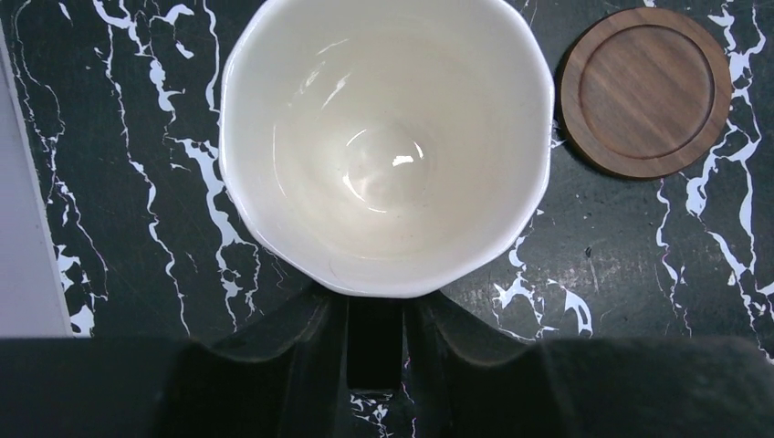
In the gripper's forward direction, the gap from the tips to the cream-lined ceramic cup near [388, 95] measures 3.1 centimetres.
